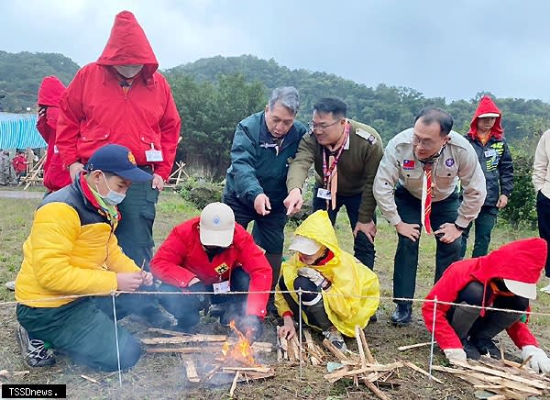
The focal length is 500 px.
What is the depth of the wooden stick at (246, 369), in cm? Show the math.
Endpoints: (221, 370), (270, 370)
Real size ≈ 34.8 cm
Apparent size = 270 - 221 = 49 px
Distance from the camera = focal length × real size / apparent size = 500 × 34.8 / 49 = 355.1 cm
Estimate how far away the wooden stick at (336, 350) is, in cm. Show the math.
Endpoints: (322, 341), (347, 359)
Real size ≈ 24.3 cm
Apparent size = √((347 - 322)² + (359 - 341)²) = 31 px
Distance from the camera = focal length × real size / apparent size = 500 × 24.3 / 31 = 391.9 cm
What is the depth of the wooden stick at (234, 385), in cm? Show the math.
Endpoints: (239, 370), (230, 397)
Real size ≈ 19.1 cm
Apparent size = √((239 - 230)² + (397 - 370)²) = 28 px
Distance from the camera = focal length × real size / apparent size = 500 × 19.1 / 28 = 341.1 cm
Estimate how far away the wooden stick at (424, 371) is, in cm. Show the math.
Endpoints: (404, 362), (443, 383)
Real size ≈ 33.2 cm
Apparent size = √((443 - 404)² + (383 - 362)²) = 44 px
Distance from the camera = focal length × real size / apparent size = 500 × 33.2 / 44 = 377.3 cm
